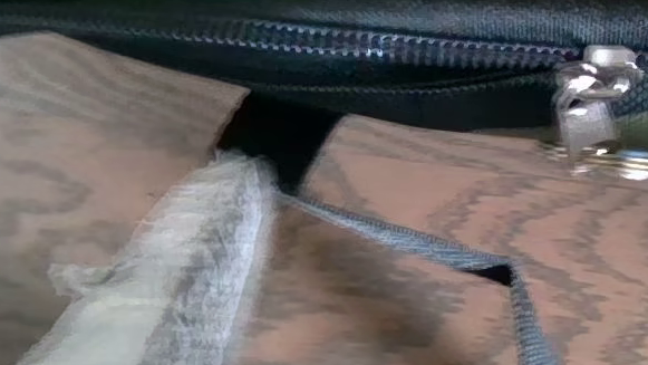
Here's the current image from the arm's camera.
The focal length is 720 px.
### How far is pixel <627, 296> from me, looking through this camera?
10.1 inches

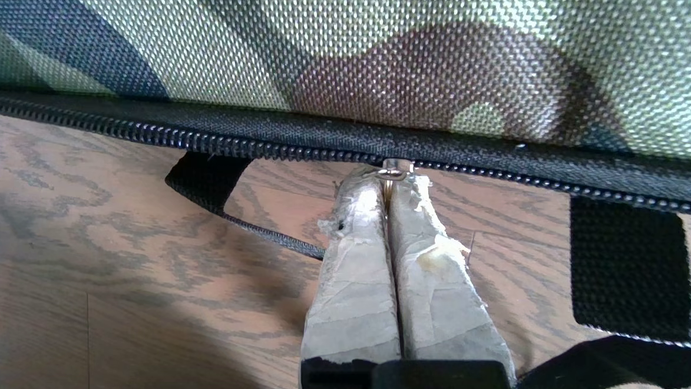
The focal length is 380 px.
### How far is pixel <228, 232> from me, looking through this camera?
11.9 inches

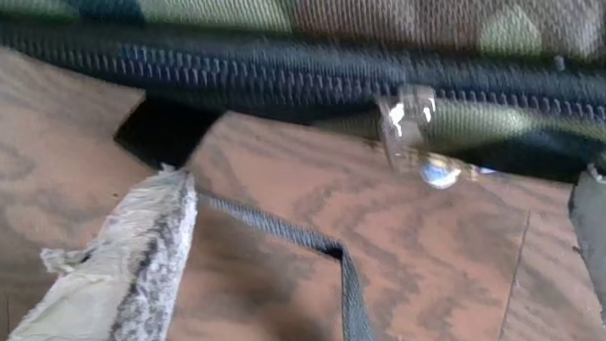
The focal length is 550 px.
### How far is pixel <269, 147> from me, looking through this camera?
11.7 inches

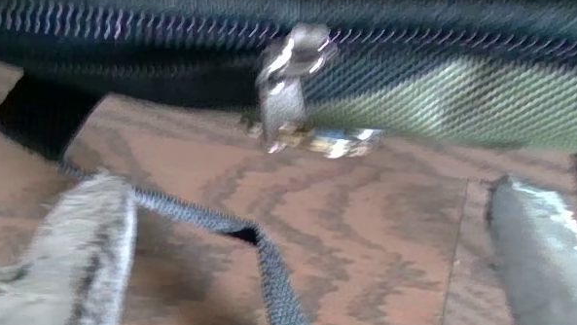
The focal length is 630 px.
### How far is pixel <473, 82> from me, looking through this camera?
4.6 inches

